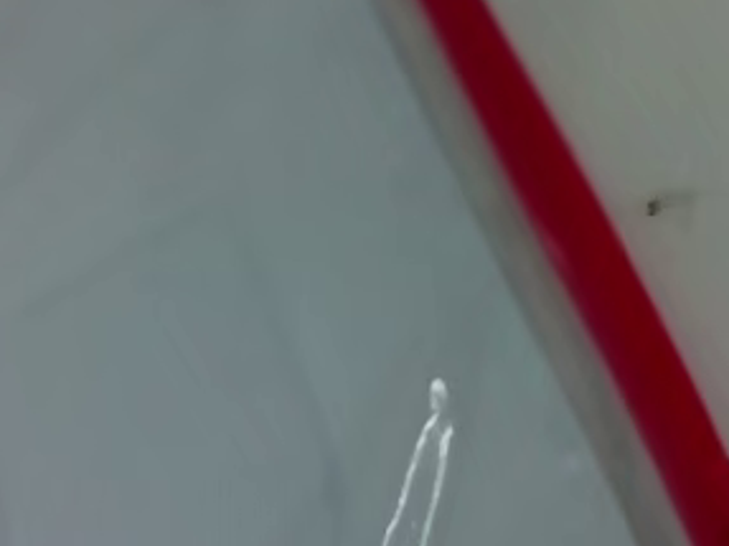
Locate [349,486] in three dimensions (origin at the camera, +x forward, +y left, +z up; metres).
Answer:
(0.272, 0.003, -0.038)

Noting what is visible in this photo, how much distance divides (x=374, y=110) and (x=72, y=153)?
0.229ft

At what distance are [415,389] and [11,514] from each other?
0.09 meters

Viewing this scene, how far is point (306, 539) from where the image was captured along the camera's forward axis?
0.27 metres

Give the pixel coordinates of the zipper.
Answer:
(580, 229)

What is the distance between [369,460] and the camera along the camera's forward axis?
0.27 m

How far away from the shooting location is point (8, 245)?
0.33 meters

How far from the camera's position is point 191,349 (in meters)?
0.30

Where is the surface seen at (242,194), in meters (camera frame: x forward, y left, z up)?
(0.306, 0.024, 0.016)

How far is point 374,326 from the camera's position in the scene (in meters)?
0.28

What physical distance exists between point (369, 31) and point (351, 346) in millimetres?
68

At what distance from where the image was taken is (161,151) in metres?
0.32

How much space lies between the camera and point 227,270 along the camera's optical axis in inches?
11.80

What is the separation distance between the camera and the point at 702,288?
25.4cm
